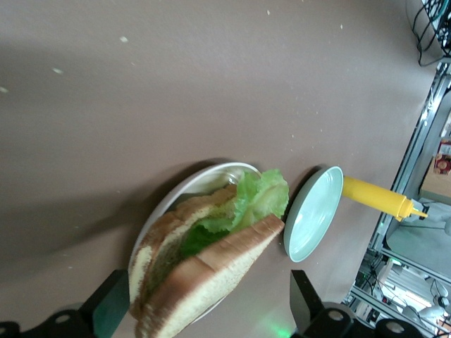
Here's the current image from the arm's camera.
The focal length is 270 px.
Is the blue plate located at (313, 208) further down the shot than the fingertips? No.
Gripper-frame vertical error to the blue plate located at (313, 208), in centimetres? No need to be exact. It's 5 centimetres down.
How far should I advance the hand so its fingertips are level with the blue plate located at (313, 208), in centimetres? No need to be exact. Something like 39 centimetres.
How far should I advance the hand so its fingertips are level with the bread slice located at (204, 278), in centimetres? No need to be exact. Something like 3 centimetres.
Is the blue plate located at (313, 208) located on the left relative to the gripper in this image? no
